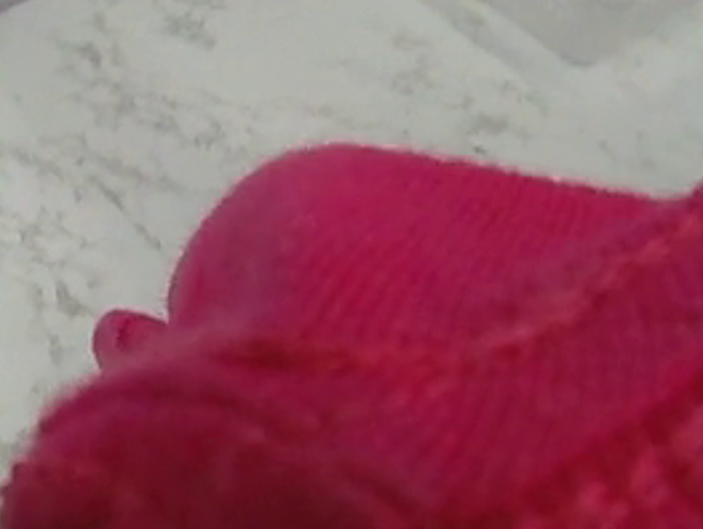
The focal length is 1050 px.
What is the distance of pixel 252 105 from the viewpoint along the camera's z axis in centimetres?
78.3

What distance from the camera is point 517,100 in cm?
81.5

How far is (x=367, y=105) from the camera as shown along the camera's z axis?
79.5 cm

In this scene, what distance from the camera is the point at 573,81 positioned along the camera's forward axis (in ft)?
2.734

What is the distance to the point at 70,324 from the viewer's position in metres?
0.655

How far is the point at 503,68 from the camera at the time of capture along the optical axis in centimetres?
83.6

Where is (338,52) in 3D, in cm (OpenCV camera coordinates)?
(-1.2, -16.7, 82.9)

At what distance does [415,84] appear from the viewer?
0.814 m

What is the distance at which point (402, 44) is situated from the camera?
84.0 centimetres

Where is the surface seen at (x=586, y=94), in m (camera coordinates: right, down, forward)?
(0.178, -0.130, 0.827)

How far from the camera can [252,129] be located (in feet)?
2.527

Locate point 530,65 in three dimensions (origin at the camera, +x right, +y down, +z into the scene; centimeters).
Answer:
(13.8, -15.6, 83.9)
